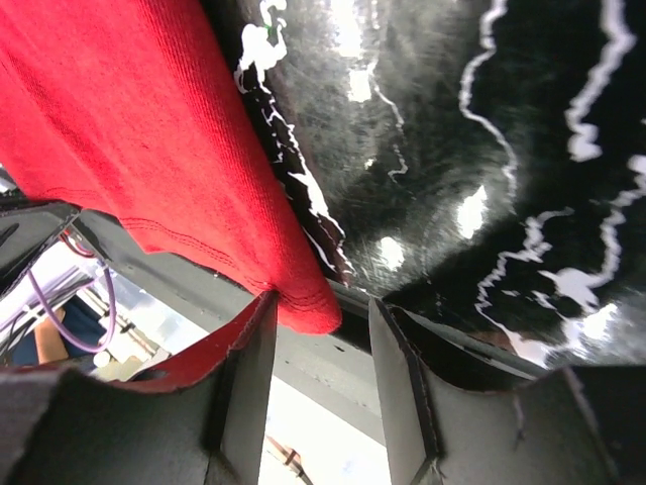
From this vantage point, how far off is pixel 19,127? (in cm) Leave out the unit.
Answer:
20.2
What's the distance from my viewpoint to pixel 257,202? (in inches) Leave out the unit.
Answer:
4.4
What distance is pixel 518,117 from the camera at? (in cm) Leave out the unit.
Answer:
6.0
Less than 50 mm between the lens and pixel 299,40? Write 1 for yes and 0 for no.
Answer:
0
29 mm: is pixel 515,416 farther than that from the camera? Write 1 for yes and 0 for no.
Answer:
1
